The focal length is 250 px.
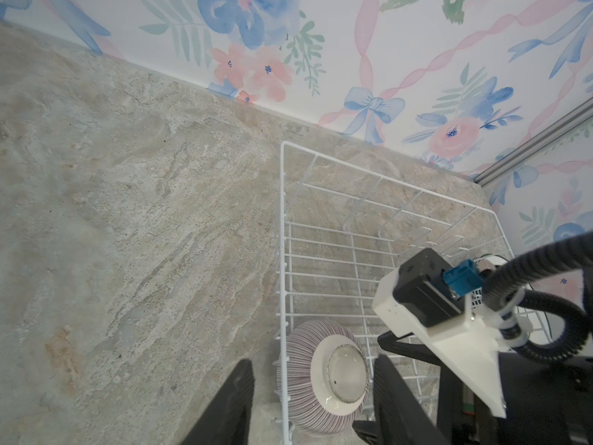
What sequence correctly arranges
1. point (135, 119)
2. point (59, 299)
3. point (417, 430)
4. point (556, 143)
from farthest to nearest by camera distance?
point (556, 143)
point (135, 119)
point (59, 299)
point (417, 430)

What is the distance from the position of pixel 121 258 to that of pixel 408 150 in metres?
0.673

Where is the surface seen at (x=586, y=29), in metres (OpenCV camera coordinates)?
(0.556, -0.345, 0.456)

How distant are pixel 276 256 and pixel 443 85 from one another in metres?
0.499

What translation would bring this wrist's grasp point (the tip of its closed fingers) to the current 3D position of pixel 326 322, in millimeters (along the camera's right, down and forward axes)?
(31, 56, 195)

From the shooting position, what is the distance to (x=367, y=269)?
1.395 feet

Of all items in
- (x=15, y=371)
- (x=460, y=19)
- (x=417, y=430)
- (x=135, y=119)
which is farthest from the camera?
(x=460, y=19)

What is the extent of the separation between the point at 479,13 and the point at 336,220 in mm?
415

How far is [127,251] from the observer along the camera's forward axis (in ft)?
0.971

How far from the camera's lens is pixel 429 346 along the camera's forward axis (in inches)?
5.54

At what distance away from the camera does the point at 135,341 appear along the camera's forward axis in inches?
10.29

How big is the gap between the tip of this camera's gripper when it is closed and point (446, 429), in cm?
11.6

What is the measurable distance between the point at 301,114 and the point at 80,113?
0.367 metres

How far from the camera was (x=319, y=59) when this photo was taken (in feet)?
1.517

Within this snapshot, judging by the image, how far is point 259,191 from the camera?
40.8 cm

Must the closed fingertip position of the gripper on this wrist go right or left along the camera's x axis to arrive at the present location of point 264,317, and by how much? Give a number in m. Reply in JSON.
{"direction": "left", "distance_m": 0.045}

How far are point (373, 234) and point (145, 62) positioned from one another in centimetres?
48.5

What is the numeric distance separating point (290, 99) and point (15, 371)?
20.34 inches

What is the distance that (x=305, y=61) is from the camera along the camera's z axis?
464mm

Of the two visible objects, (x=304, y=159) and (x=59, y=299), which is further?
(x=304, y=159)

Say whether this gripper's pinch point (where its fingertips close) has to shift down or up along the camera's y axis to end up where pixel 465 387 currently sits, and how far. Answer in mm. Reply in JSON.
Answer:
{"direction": "down", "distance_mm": 45}

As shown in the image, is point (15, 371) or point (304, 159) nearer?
point (15, 371)

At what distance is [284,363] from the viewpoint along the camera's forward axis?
7.77 inches

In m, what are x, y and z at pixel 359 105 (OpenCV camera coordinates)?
(0.140, -0.240, 0.547)

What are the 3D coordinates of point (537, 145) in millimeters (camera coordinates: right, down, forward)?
(675, -202, 665)

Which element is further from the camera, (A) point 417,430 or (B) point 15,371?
(B) point 15,371

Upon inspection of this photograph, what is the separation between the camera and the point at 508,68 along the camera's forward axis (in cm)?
50.7
